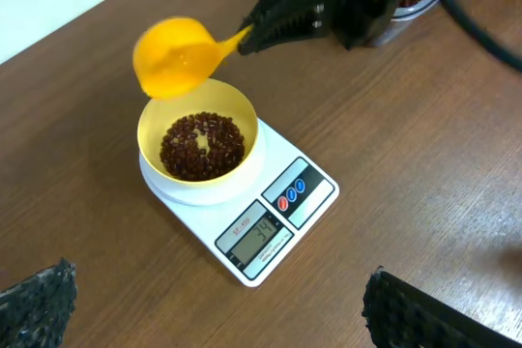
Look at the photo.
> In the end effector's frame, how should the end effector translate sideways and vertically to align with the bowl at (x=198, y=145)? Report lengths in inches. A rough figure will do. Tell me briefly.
It's 1 inch to the left and 2 inches down.
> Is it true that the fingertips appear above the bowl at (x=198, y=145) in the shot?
No.
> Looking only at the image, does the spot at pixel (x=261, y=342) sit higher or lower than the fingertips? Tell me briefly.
The spot at pixel (x=261, y=342) is lower in the image.
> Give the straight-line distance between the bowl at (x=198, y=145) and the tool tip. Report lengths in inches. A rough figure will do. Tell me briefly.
roughly 10 inches
